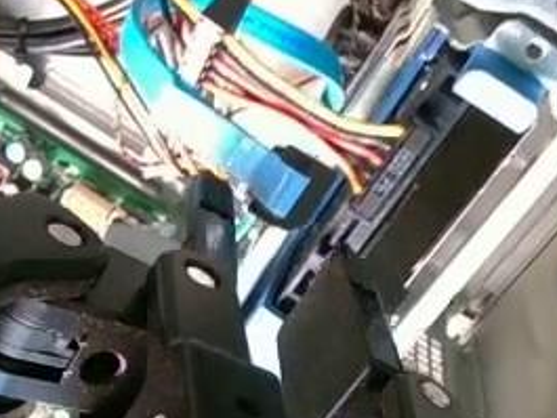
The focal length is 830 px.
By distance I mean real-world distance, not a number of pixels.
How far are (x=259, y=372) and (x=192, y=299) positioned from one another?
18 mm

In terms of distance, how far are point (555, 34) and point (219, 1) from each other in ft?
0.216

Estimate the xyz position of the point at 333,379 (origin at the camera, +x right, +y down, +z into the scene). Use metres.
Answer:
(0.009, 0.027, 0.131)

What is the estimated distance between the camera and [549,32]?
16.8 cm

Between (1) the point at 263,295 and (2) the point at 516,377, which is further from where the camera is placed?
(2) the point at 516,377

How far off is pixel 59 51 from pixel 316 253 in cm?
14.6

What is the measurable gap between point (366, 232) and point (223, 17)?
0.057 m

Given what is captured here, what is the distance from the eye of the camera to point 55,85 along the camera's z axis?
13.66 inches

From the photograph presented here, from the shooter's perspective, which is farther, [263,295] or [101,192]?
[101,192]

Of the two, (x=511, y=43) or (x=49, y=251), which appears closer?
(x=49, y=251)

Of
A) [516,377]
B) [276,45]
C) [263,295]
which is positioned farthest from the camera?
[516,377]

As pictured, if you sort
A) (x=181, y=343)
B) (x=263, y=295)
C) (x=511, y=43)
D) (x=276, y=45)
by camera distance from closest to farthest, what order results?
1. (x=181, y=343)
2. (x=511, y=43)
3. (x=263, y=295)
4. (x=276, y=45)

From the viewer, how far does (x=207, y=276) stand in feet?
0.393

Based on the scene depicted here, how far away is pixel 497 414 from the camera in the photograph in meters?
0.280

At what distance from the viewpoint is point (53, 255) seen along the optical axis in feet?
0.345

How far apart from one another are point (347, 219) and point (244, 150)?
4.4 cm

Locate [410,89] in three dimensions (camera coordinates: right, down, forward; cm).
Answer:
(2.8, -2.5, 18.3)

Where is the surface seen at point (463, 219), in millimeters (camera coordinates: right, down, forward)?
(40, 3, 187)

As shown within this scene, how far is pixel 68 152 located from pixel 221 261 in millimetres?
228

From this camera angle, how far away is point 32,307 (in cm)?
10.1

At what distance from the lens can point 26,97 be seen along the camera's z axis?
0.349 meters

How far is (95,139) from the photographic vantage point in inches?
13.76

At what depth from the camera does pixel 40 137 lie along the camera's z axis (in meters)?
0.343
